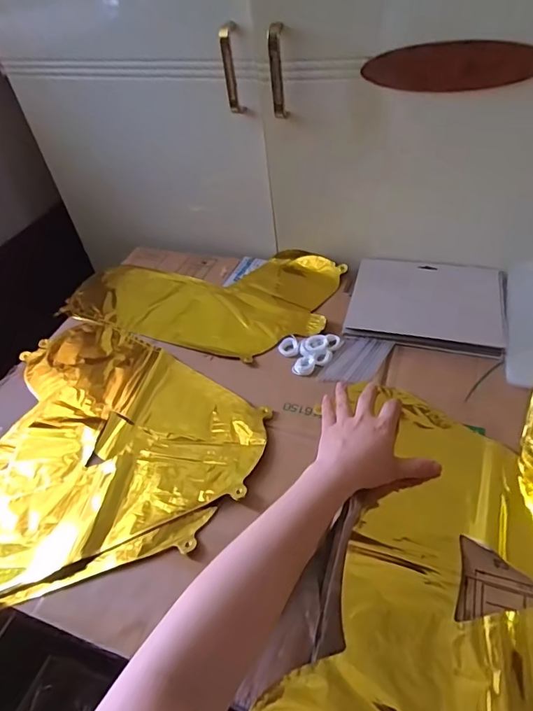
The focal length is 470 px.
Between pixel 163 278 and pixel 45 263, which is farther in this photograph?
pixel 45 263

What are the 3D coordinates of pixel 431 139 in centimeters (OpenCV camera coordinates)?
(22.1, -29.0, 62.9)

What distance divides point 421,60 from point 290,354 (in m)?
0.37

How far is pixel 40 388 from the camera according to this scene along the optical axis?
0.62 meters

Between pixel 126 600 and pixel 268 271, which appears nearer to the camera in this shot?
pixel 126 600

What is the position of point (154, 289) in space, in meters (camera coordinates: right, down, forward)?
(-0.178, -0.106, 0.747)

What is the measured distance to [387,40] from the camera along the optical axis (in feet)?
2.11

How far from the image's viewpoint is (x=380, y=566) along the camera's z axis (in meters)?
0.41

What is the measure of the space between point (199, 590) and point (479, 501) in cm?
27.2

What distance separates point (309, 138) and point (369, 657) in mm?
619

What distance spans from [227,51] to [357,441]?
19.90 inches

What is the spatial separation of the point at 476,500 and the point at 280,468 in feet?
0.63

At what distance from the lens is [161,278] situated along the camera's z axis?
0.78 metres

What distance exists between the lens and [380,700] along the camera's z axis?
35.3cm

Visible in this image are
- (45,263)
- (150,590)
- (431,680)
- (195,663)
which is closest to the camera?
(195,663)

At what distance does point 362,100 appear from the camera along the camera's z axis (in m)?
0.61

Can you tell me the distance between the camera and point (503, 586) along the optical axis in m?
0.40

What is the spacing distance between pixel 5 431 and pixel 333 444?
16.00 inches

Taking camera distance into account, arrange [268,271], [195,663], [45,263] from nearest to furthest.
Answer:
[195,663] → [268,271] → [45,263]

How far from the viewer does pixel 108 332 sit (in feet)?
2.27

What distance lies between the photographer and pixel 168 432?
0.54m

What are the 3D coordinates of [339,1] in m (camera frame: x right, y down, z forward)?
(0.094, -0.454, 0.600)

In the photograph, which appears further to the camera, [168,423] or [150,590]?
[168,423]
